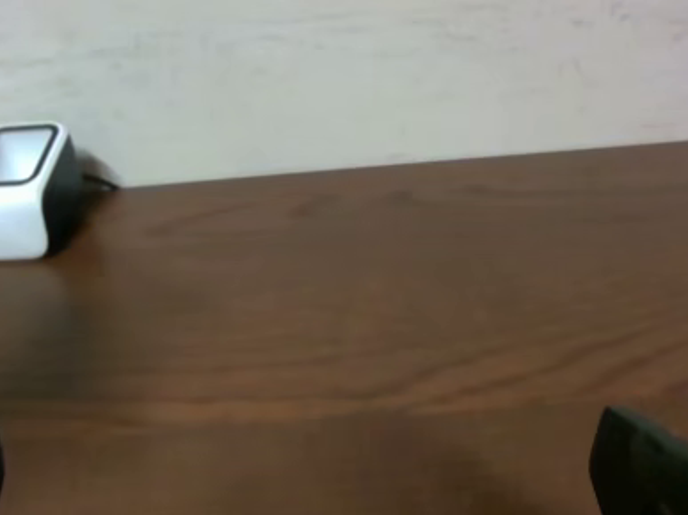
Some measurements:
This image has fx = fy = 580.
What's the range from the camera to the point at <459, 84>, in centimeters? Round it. It's about 55 centimeters away.
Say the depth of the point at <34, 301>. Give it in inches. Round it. 16 inches or so.
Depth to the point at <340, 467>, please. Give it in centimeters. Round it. That's 28 centimeters.
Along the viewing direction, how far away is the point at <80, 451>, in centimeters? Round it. About 30 centimeters.
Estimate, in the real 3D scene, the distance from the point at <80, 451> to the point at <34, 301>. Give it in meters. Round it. It comes to 0.17 meters.
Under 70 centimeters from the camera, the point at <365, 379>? Yes
